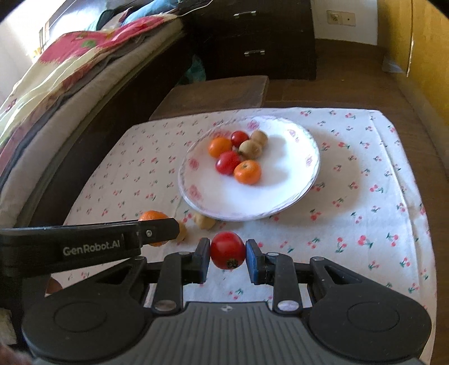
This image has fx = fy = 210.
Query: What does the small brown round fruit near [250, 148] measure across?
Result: 3.0 cm
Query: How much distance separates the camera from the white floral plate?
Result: 27.5 cm
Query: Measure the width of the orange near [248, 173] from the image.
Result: 3.5 cm
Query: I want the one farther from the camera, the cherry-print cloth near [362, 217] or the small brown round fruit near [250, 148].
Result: the small brown round fruit
